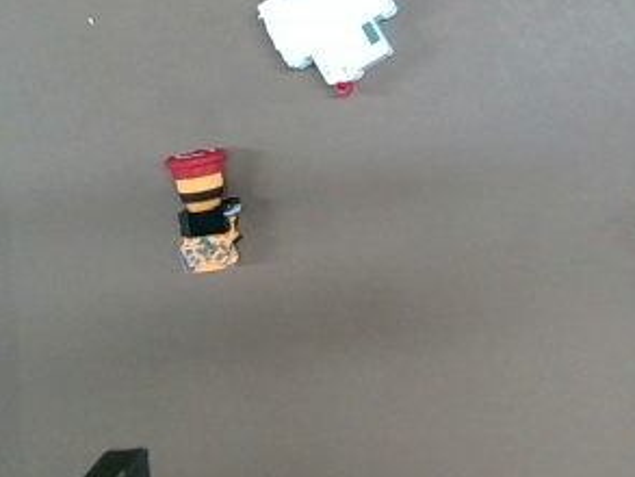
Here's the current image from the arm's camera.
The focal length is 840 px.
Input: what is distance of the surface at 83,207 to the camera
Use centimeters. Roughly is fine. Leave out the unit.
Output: 60
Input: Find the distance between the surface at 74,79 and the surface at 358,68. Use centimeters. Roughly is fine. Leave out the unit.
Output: 20
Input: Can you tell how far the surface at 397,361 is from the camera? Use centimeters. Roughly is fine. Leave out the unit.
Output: 58
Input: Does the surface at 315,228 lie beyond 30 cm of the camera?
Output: Yep.
